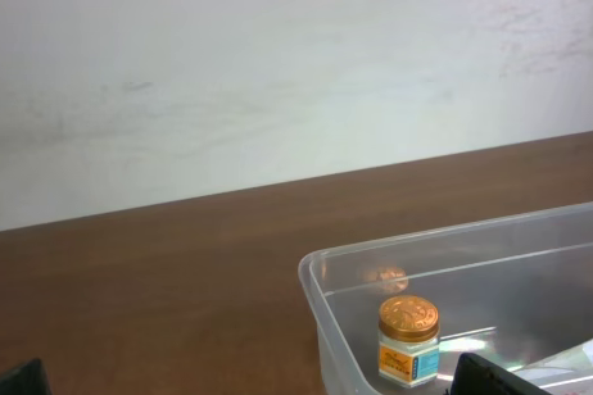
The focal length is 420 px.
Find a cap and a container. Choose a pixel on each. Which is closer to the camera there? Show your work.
Cap: at (408, 313), depth: about 28.2 cm
Container: at (528, 277), depth: about 31.5 cm
Compare the depths: 28.2 < 31.5
Answer: cap
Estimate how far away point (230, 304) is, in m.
0.402
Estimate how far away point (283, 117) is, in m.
0.600
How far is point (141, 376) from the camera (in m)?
0.333
